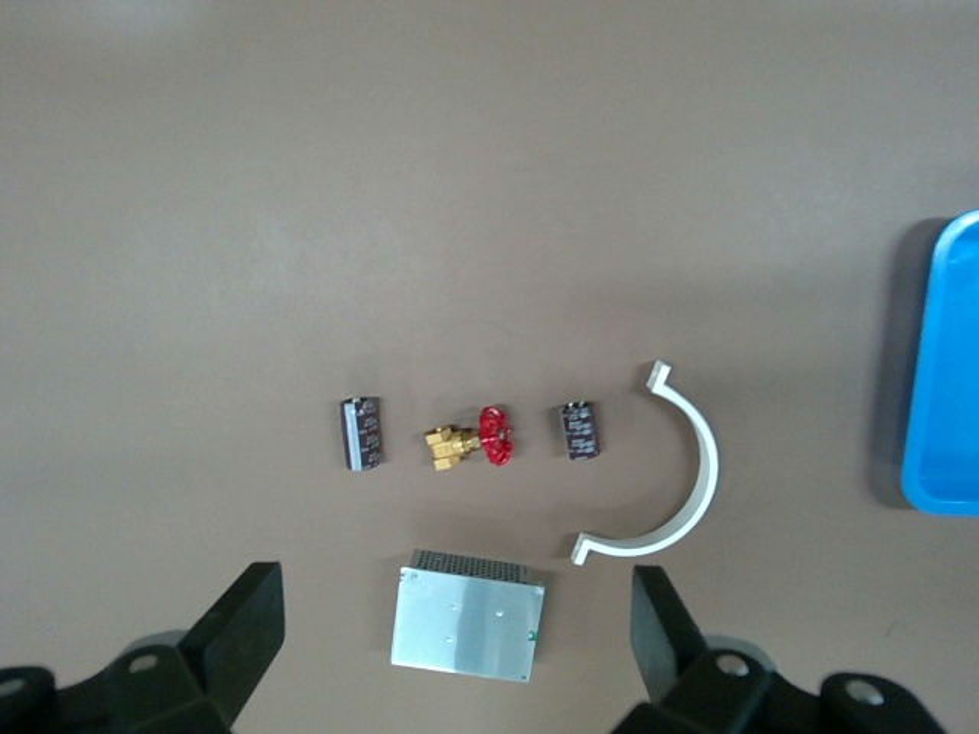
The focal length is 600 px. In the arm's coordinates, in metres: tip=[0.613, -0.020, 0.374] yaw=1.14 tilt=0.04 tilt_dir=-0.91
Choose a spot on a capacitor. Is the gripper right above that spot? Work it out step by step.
Capacitor: at (358, 412)
Going straight down, the gripper lands at: (490, 392)
Error right in the picture: about -0.114 m
Error up in the picture: about -0.011 m
Picture right, in the arm's axes = (cos(yaw), sin(yaw)) = (cos(1.14), sin(1.14)) = (0.418, 0.909)
Picture up, in the arm's axes = (-sin(yaw), cos(yaw)) = (-0.909, 0.418)
Move = error right * picture right + error up * picture up = -0.114 * (0.418, 0.909) + (-0.011) * (-0.909, 0.418) = (-0.038, -0.108) m
Goal = tip + move = (0.613, -0.020) + (-0.038, -0.108) = (0.575, -0.128) m
Distance to move = sqrt((-0.038)^2 + (-0.108)^2) = 0.114 m
Lined up (within 0.02 m)? 0.114 >= 0.02, so no
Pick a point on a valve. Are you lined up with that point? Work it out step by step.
Valve: at (450, 442)
Going straight down, the gripper lands at: (490, 392)
Error right in the picture: about -0.035 m
Error up in the picture: about -0.040 m
Picture right, in the arm's axes = (cos(yaw), sin(yaw)) = (cos(1.14), sin(1.14)) = (0.418, 0.909)
Picture up, in the arm's axes = (-sin(yaw), cos(yaw)) = (-0.909, 0.418)
Move = error right * picture right + error up * picture up = -0.035 * (0.418, 0.909) + (-0.040) * (-0.909, 0.418) = (0.022, -0.049) m
Goal = tip + move = (0.613, -0.020) + (0.022, -0.049) = (0.635, -0.069) m
Distance to move = sqrt(0.022^2 + (-0.049)^2) = 0.054 m
Lined up (within 0.02 m)? 0.054 >= 0.02, so no
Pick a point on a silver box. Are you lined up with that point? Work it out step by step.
Silver box: at (467, 618)
Going straight down, the gripper lands at: (490, 392)
Error right in the picture: about -0.024 m
Error up in the picture: about -0.201 m
Picture right, in the arm's axes = (cos(yaw), sin(yaw)) = (cos(1.14), sin(1.14)) = (0.418, 0.909)
Picture up, in the arm's axes = (-sin(yaw), cos(yaw)) = (-0.909, 0.418)
Move = error right * picture right + error up * picture up = -0.024 * (0.418, 0.909) + (-0.201) * (-0.909, 0.418) = (0.173, -0.106) m
Goal = tip + move = (0.613, -0.020) + (0.173, -0.106) = (0.786, -0.126) m
Distance to move = sqrt(0.173^2 + (-0.106)^2) = 0.203 m
Lined up (within 0.02 m)? 0.203 >= 0.02, so no
